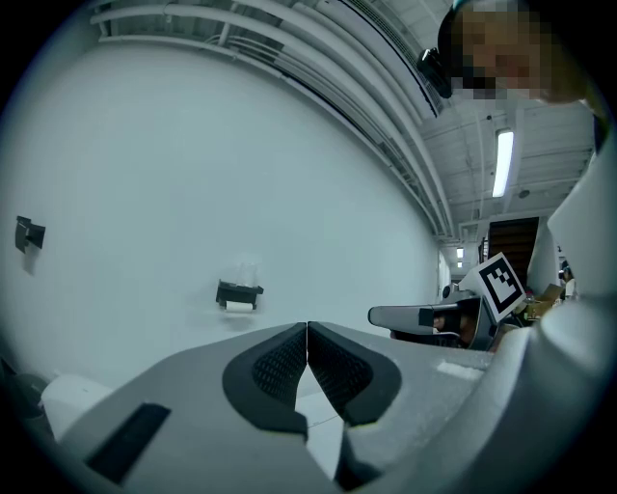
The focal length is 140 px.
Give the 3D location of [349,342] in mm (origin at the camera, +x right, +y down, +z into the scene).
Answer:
(24, 56, 75)

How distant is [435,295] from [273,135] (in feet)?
15.520

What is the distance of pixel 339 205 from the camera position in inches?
40.88

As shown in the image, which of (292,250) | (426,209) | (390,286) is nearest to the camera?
(292,250)

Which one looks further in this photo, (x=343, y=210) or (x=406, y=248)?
(x=406, y=248)

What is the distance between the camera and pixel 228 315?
57.4 centimetres

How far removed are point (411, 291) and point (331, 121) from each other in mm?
2352

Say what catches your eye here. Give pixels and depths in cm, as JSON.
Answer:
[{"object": "holder", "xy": [239, 293], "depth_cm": 58.6}]

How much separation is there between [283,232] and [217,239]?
1.087 ft

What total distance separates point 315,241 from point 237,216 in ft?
1.518

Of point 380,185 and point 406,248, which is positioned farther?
point 406,248

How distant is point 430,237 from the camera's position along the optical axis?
2.848 meters

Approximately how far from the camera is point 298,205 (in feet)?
2.730

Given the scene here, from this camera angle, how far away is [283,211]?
0.776 metres

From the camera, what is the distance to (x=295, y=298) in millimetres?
773

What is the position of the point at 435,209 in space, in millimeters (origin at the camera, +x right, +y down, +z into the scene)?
(2229, -642, 2048)

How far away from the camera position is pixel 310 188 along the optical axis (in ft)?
2.935

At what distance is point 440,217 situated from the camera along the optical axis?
222.8 centimetres
